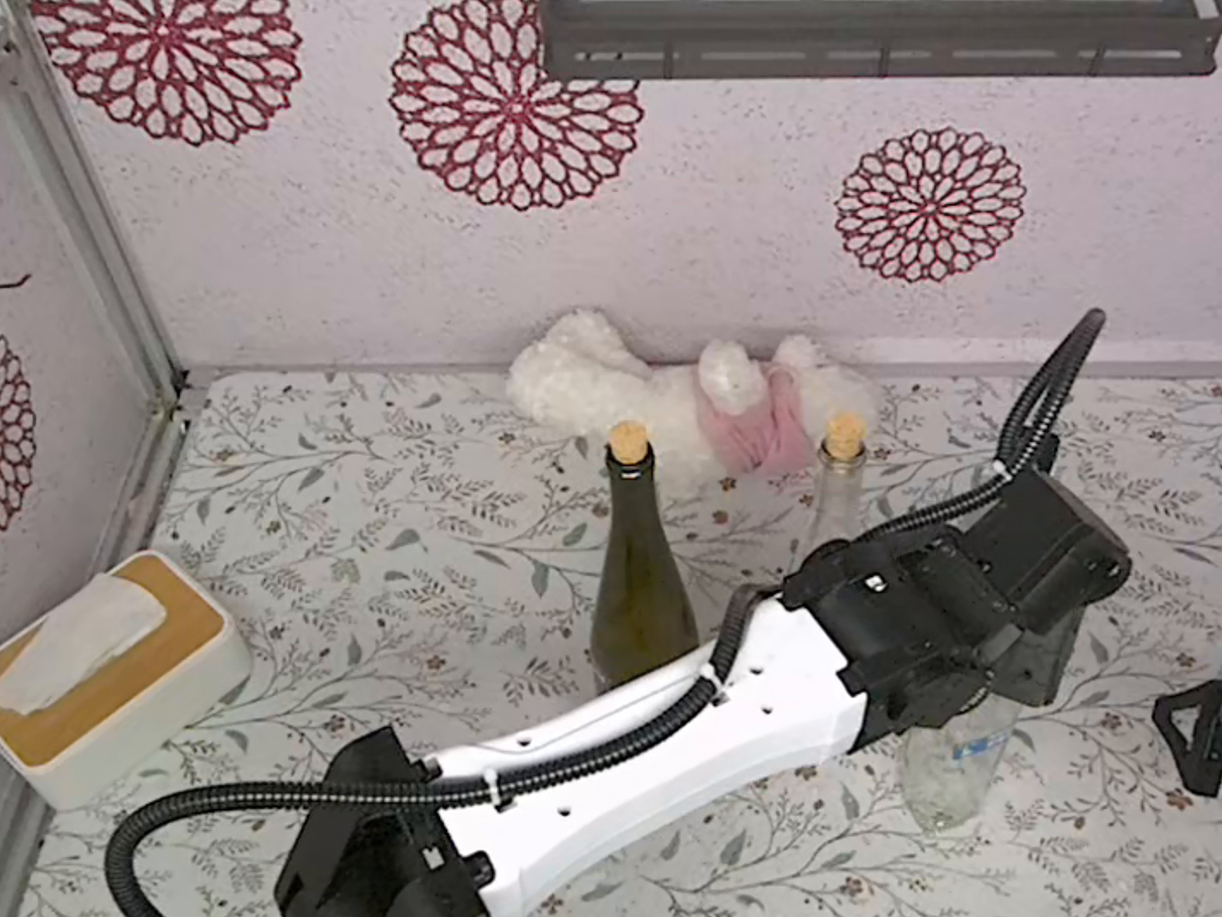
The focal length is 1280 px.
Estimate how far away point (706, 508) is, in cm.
113.8
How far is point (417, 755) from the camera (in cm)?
49.9
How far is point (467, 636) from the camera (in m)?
1.052
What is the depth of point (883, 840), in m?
0.936
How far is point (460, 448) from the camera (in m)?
1.187
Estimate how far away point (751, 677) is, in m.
0.530
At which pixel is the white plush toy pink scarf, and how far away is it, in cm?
(732, 413), 105.5 cm
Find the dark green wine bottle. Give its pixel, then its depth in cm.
(636, 590), 81.9 cm
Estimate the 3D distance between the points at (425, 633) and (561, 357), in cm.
25.6
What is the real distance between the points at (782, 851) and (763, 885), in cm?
2.8
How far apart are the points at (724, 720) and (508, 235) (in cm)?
75.5
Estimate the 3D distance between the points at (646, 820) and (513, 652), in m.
0.549
